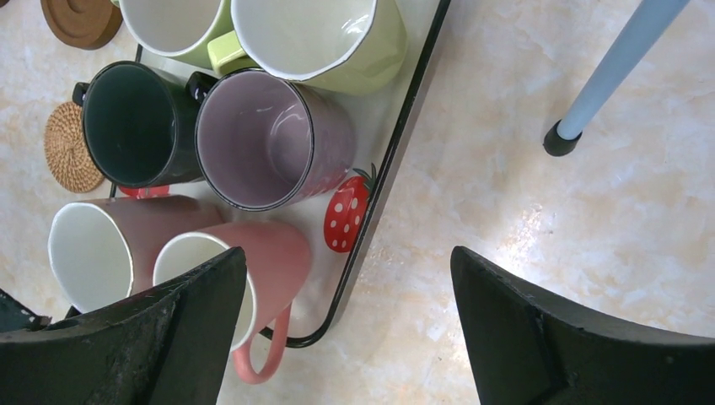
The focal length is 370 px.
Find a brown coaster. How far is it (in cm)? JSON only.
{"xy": [72, 169], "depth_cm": 40.3}
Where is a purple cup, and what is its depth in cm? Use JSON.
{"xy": [274, 131], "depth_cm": 30.6}
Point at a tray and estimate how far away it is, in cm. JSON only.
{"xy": [383, 111], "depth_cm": 28.5}
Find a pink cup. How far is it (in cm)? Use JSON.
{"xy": [274, 244], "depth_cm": 26.6}
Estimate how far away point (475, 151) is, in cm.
27.1
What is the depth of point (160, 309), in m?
0.08
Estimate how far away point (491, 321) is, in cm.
10.6
